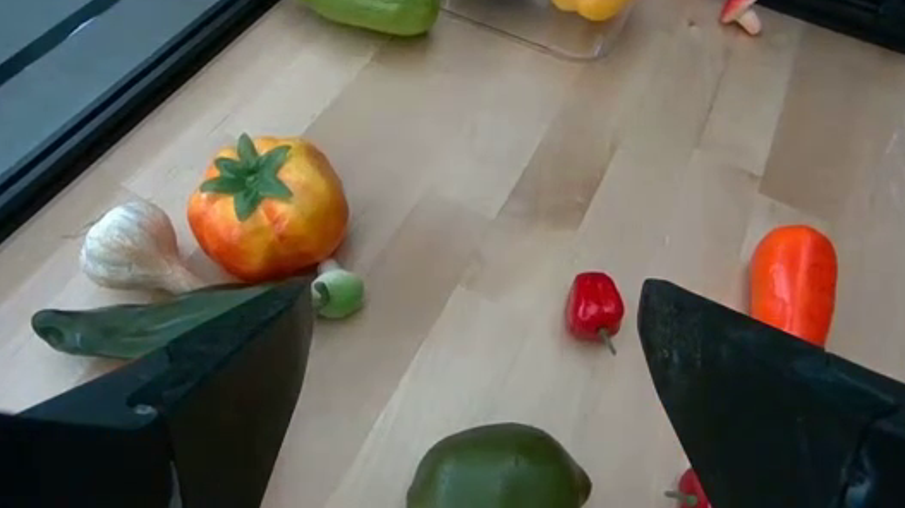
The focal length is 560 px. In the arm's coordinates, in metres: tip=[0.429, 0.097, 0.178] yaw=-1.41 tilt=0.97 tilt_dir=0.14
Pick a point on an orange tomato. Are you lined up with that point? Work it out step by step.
Orange tomato: pixel (267, 211)
Where the gripper would land if it went straight down: (444, 460)
Offset right in the image ~ -0.087 m
Offset up in the image ~ 0.106 m
Image right, in the arm's axes = (cos(yaw), sin(yaw)) = (cos(-1.41), sin(-1.41)) = (0.160, -0.987)
Image up, in the arm's axes = (-sin(yaw), cos(yaw)) = (0.987, 0.160)
Move = offset right * image right + offset up * image up = -0.087 * (0.160, -0.987) + 0.106 * (0.987, 0.160) = (0.091, 0.103) m
Goal = tip + move = (0.429, 0.097) + (0.091, 0.103) = (0.520, 0.200) m
Distance to move = sqrt(0.091**2 + 0.103**2) = 0.137 m
Lined up (within 0.02 m)? 0.137 >= 0.02, so no
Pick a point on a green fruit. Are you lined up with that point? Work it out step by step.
Green fruit: pixel (497, 467)
Where the gripper would land if it went straight down: (444, 460)
Offset right in the image ~ 0.021 m
Offset up in the image ~ -0.004 m
Image right, in the arm's axes = (cos(yaw), sin(yaw)) = (cos(-1.41), sin(-1.41)) = (0.160, -0.987)
Image up, in the arm's axes = (-sin(yaw), cos(yaw)) = (0.987, 0.160)
Move = offset right * image right + offset up * image up = 0.021 * (0.160, -0.987) + (-0.004) * (0.987, 0.160) = (-0.001, -0.021) m
Goal = tip + move = (0.429, 0.097) + (-0.001, -0.021) = (0.428, 0.076) m
Distance to move = sqrt((-0.001)**2 + (-0.021)**2) = 0.021 m
Lined up (within 0.02 m)? 0.021 >= 0.02, so no
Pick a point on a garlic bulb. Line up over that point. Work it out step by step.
Garlic bulb: pixel (129, 260)
Where the gripper would land if it went straight down: (444, 460)
Offset right in the image ~ -0.159 m
Offset up in the image ~ 0.092 m
Image right, in the arm's axes = (cos(yaw), sin(yaw)) = (cos(-1.41), sin(-1.41)) = (0.160, -0.987)
Image up, in the arm's axes = (-sin(yaw), cos(yaw)) = (0.987, 0.160)
Move = offset right * image right + offset up * image up = -0.159 * (0.160, -0.987) + 0.092 * (0.987, 0.160) = (0.065, 0.172) m
Goal = tip + move = (0.429, 0.097) + (0.065, 0.172) = (0.494, 0.269) m
Distance to move = sqrt(0.065**2 + 0.172**2) = 0.184 m
Lined up already (within 0.02 m)? 0.184 >= 0.02, so no
